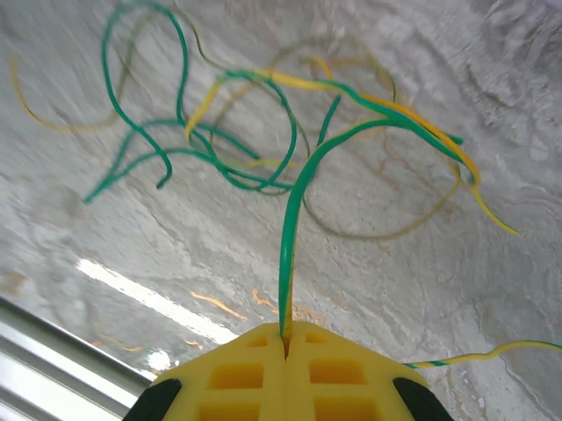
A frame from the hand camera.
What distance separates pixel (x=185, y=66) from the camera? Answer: Depth: 23.8 cm.
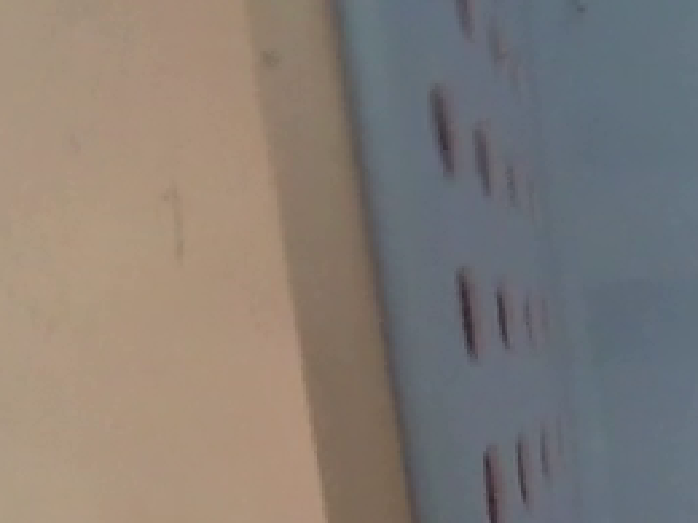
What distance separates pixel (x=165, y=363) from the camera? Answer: Depth: 15.8 cm.
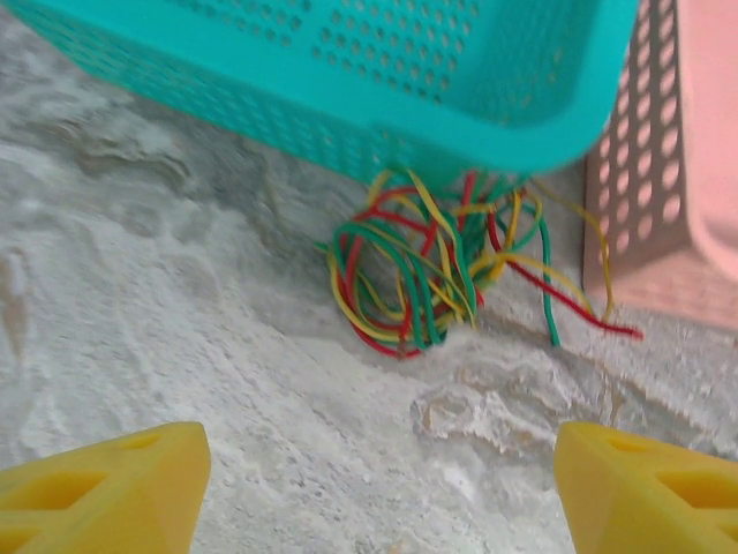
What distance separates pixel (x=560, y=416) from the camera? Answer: Depth: 20.9 cm.
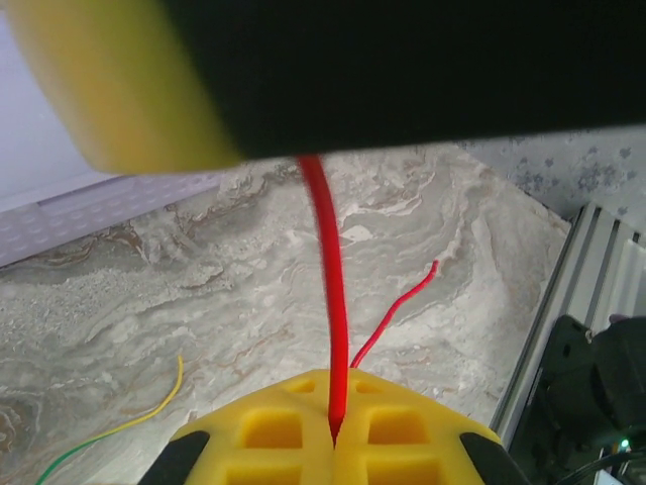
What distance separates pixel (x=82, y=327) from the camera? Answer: Depth: 30.5 cm.
